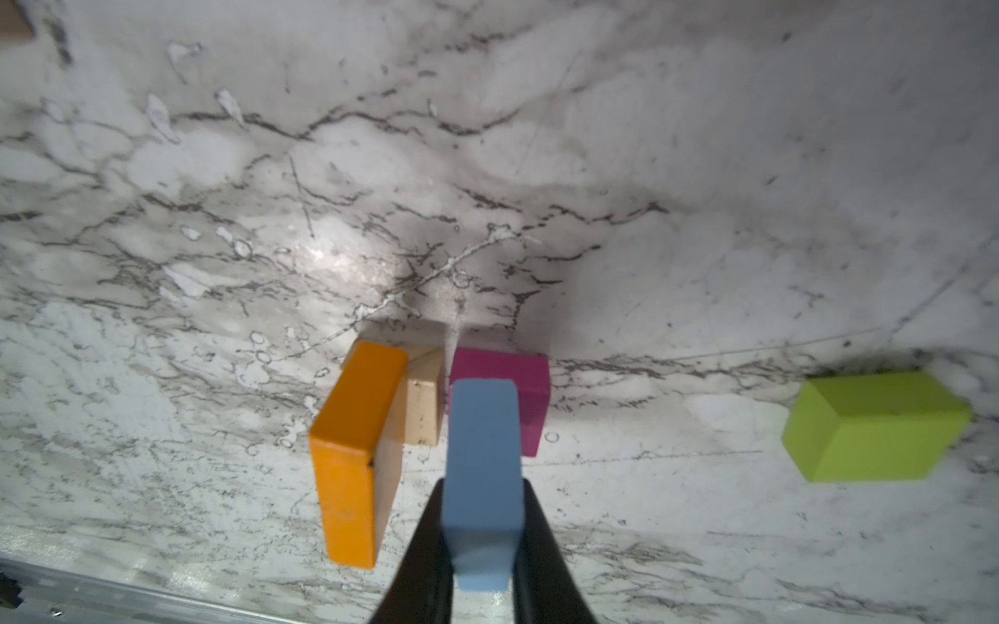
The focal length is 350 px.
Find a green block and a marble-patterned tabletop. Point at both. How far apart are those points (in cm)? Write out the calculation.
Green block: pixel (865, 427), depth ≈ 9.5 cm
Marble-patterned tabletop: pixel (334, 259), depth ≈ 9.9 cm
Offset in the image plane ≈ 15.3 cm
Depth offset = 9.9 - 9.5 = 0.4 cm
Straight-line distance = √(offset in the image plane² + depth offset²) = √(15.3² + 0.4²) = 15.3 cm
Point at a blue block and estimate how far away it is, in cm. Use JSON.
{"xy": [482, 427], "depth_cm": 7.2}
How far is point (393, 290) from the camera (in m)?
0.103
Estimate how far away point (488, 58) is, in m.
0.071
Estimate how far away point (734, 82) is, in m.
0.070
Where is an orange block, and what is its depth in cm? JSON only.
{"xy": [354, 449], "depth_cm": 7.2}
